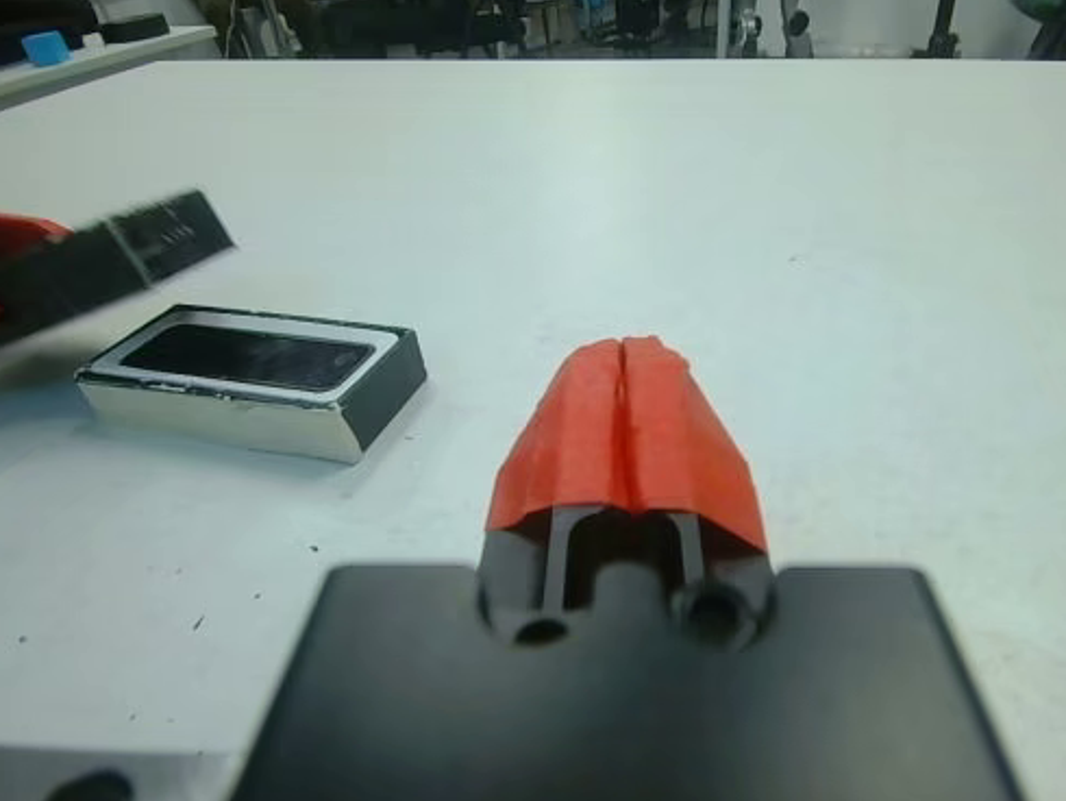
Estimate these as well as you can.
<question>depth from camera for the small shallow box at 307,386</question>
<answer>20.3 cm</answer>
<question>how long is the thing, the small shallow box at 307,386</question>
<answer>10.8 cm</answer>
